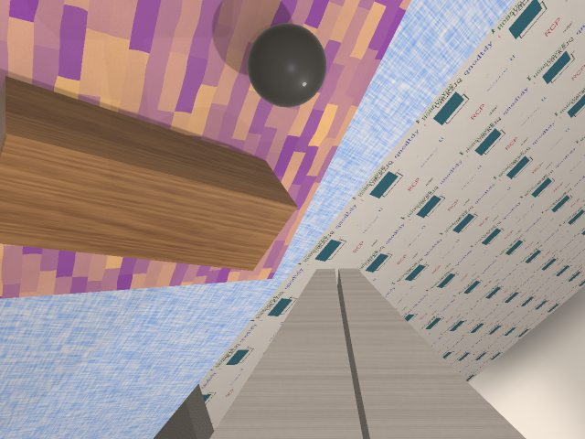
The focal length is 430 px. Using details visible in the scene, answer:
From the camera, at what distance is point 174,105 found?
24.4cm

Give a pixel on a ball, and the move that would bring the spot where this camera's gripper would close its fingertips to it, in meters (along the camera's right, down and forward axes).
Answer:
[286,65], offset (-0.014, -0.092, 0.106)

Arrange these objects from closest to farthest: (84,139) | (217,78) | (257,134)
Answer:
(84,139) → (217,78) → (257,134)

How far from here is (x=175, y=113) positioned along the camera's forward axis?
24.8 cm

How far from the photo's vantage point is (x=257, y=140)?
0.285 metres

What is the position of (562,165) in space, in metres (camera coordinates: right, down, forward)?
(1.360, -0.269, 2.187)

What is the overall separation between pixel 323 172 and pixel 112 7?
0.181 m

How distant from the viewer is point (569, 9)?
4.800 feet

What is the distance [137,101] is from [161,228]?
69 mm

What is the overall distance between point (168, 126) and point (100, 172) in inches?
2.68

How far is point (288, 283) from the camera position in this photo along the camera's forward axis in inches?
71.25

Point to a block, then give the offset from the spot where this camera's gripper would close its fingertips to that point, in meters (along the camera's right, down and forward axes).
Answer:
(129, 186), offset (-0.088, -0.032, 0.097)

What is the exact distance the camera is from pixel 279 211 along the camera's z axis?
0.858ft

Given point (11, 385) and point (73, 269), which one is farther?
point (11, 385)

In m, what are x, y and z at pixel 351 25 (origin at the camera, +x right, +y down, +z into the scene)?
(0.035, -0.116, 0.260)

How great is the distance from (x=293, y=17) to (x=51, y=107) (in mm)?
133

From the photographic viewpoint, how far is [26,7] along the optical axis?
0.186 metres

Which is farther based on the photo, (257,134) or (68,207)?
(257,134)

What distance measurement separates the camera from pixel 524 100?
1.685 m
